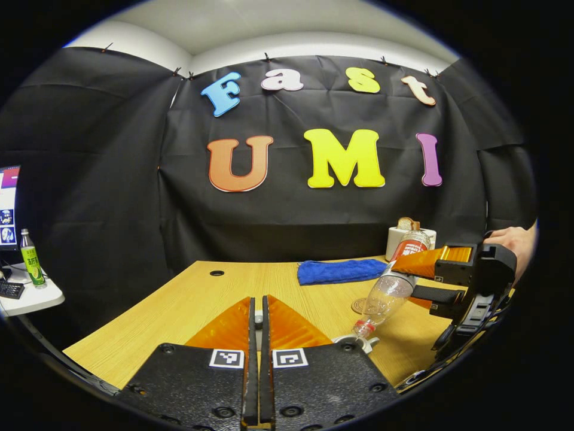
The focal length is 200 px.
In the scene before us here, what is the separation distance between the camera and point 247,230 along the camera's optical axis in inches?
30.55

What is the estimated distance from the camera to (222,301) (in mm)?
411

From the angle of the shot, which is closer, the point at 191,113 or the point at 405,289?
the point at 405,289

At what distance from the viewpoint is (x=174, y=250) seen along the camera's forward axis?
79.7 cm

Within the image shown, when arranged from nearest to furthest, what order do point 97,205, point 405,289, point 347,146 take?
1. point 405,289
2. point 97,205
3. point 347,146

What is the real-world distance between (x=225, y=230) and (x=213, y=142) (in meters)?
0.48

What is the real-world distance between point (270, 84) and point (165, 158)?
2.321 ft

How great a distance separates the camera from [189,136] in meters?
0.80

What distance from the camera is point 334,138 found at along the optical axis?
2.504ft

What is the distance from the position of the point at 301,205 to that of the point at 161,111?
96.2 centimetres

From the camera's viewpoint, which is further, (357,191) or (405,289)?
(357,191)

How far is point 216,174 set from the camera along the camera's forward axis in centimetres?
79.1

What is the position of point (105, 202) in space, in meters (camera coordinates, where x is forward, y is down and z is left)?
(0.488, -0.067, 0.695)

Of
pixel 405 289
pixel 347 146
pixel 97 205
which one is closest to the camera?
pixel 405 289

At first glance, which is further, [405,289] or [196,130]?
[196,130]

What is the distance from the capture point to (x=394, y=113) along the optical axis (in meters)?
0.74

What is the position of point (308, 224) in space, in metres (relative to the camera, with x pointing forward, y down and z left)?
(0.758, 0.041, -0.085)

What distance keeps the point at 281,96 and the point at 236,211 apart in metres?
0.68

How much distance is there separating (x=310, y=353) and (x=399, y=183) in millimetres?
869

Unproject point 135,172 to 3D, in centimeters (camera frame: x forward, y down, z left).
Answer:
(63.4, -23.0, 66.4)

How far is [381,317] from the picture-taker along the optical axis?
0.20 metres

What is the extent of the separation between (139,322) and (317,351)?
40.0 cm

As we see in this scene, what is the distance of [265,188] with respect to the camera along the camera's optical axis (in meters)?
0.78
